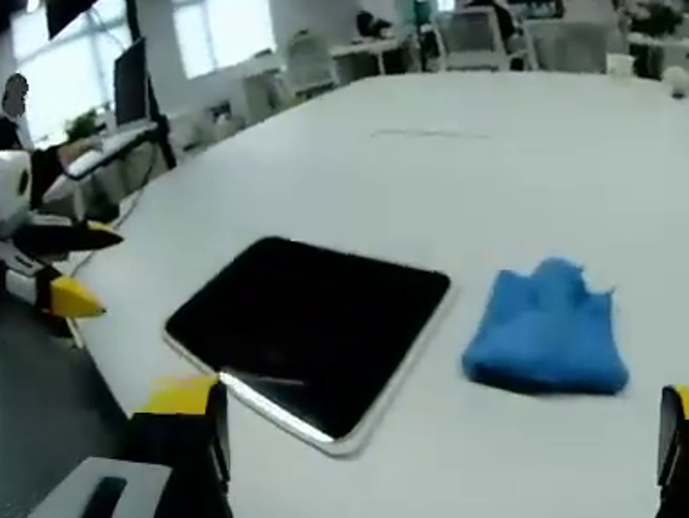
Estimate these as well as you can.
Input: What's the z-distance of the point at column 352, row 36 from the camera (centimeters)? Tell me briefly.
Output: About 575 centimeters.
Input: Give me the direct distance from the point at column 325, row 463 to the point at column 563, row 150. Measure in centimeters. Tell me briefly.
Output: approx 47 centimeters
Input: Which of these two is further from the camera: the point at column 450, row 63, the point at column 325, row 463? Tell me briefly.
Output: The point at column 450, row 63 is the more distant one.
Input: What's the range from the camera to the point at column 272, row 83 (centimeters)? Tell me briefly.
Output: Close to 435 centimeters.
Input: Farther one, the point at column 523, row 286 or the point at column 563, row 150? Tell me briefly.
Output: The point at column 563, row 150, I'd say.
